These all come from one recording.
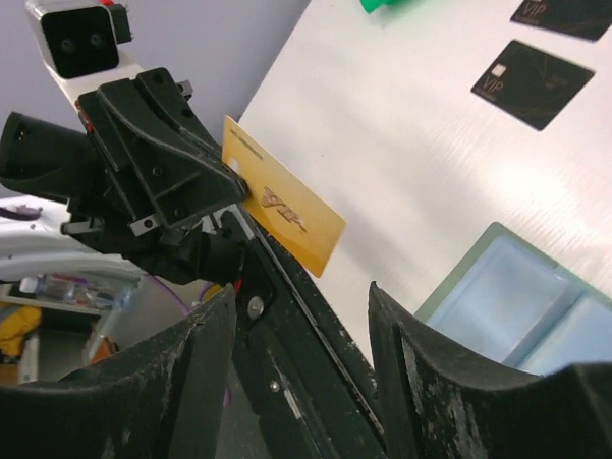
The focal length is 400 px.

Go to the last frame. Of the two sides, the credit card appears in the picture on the right.
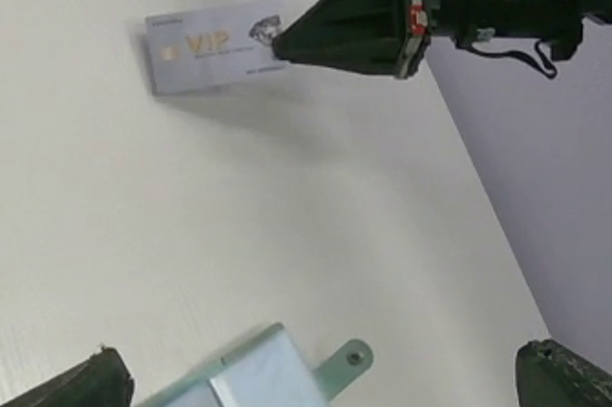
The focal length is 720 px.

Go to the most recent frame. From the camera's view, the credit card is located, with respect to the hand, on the left.
